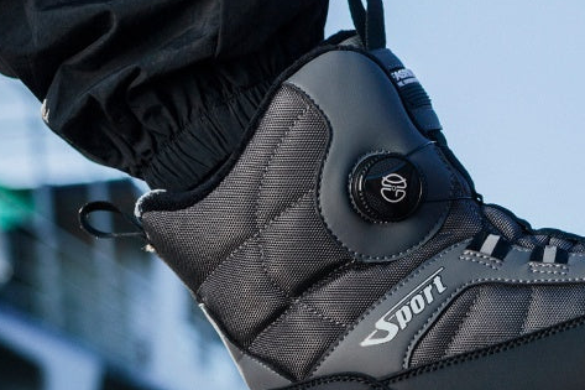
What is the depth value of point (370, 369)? 0.727 metres.
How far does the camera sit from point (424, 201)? 0.735 metres.
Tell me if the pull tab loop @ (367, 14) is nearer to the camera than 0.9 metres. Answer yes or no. Yes.
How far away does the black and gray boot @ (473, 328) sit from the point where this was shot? 0.730 metres.
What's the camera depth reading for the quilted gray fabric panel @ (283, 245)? 0.722 metres.
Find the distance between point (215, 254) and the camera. 0.725 metres.
